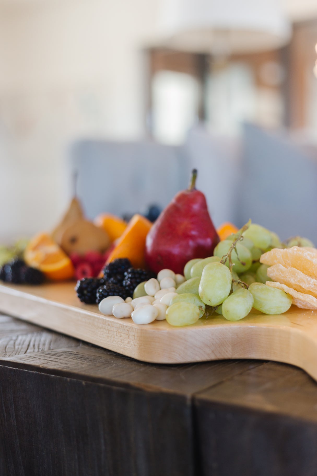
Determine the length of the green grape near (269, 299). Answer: 3.2 centimetres
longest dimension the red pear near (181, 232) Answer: 9.0 centimetres
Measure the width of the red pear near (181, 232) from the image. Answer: 5.2 centimetres
